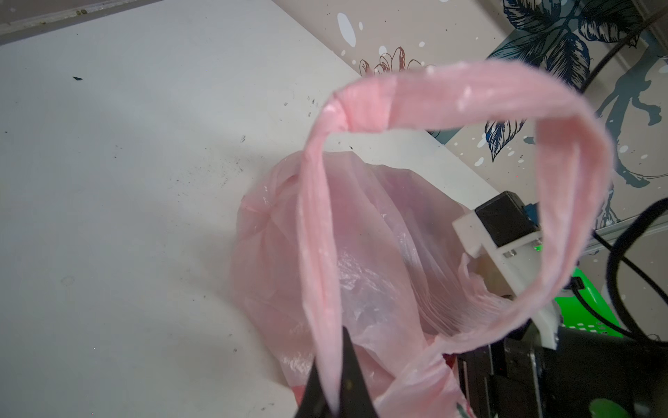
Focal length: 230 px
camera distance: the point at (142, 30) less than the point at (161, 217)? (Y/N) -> N
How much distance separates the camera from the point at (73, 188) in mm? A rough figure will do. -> approx. 174 mm
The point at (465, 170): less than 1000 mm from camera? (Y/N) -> Y
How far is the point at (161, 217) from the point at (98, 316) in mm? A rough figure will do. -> approx. 73 mm
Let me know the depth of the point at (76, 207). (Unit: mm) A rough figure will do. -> approx. 170 mm
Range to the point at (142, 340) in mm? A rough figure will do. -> approx. 155 mm
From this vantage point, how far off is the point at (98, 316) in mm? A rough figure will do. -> approx. 150 mm
